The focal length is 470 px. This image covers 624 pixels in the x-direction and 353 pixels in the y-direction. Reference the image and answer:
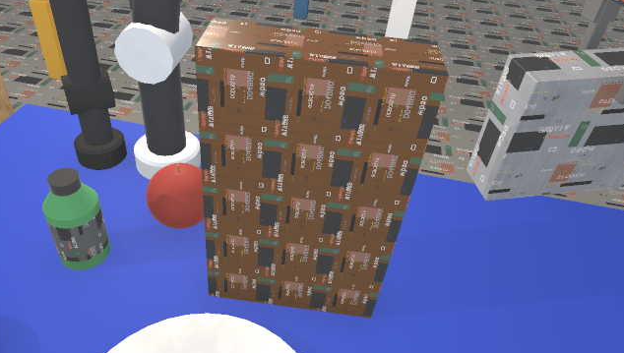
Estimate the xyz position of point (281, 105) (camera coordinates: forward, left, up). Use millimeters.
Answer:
(352, 23, 54)

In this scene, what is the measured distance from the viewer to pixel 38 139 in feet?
2.265

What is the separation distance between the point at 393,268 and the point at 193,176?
265 millimetres

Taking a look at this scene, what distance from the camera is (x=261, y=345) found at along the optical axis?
46.0cm

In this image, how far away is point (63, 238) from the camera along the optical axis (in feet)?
1.589

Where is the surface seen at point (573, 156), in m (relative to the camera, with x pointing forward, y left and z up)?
(0.568, -0.306, 0.023)

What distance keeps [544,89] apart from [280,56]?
30.5 centimetres

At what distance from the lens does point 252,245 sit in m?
0.454

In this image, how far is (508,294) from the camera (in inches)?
22.17

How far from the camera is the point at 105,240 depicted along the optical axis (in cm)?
52.6

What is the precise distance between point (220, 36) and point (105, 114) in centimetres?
35.3

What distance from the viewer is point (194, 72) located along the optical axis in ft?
7.590

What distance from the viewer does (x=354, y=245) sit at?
44.4 cm

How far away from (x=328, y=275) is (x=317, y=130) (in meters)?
0.176

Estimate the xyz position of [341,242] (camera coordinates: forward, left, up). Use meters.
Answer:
(0.442, -0.027, -0.062)

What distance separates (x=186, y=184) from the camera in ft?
1.776

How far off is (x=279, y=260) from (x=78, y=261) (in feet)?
0.762
